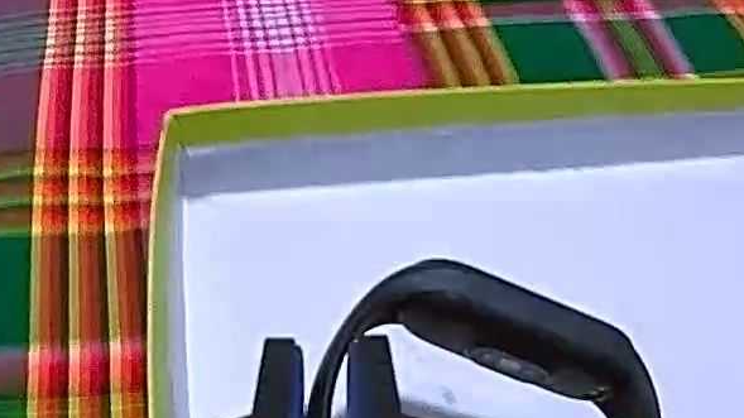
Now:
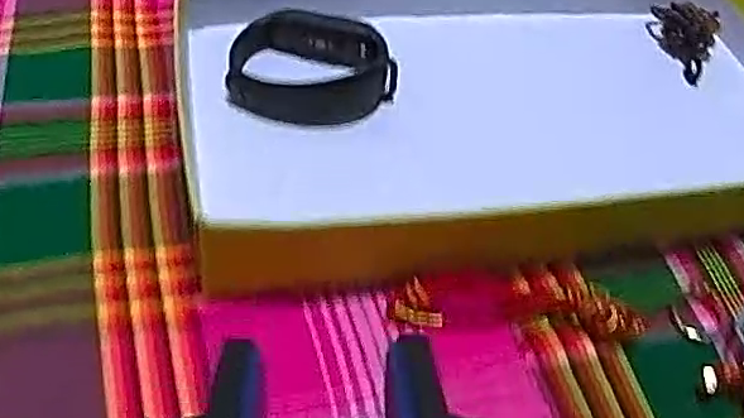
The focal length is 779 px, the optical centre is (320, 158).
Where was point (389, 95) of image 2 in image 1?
hidden
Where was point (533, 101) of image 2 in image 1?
[706, 340]
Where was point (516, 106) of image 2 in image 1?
[682, 352]
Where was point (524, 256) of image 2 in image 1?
out of view
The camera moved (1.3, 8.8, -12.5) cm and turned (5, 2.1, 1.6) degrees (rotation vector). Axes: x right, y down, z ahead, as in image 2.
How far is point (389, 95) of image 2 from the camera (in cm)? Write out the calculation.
Match in image 1: hidden, so can't triangulate
Depth ≈ 30.8 cm
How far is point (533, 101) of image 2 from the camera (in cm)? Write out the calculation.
Match in image 1: (706, 340)
Lens distortion: too large to triangulate
Depth ≈ 31.7 cm
